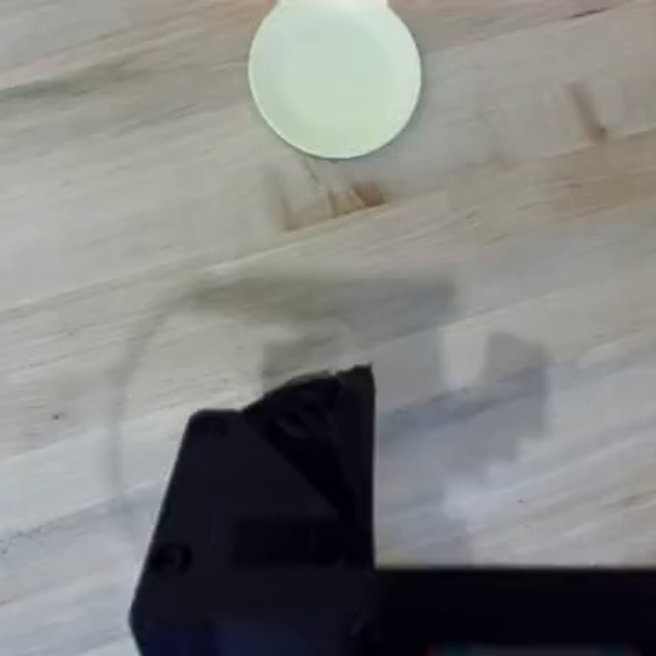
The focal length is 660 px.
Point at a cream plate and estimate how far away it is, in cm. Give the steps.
Pixel: (334, 73)
Edge pixels: (248, 80), (421, 80)
Size in pixels = 421 − 248 = 173 px
Actual size ≈ 11.5 cm
Distance from the camera = focal length × actual size / size in pixels = 660 × 11.5 / 173 = 43.9 cm
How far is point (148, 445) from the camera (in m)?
0.440
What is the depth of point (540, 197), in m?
0.466
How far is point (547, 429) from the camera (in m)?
0.467
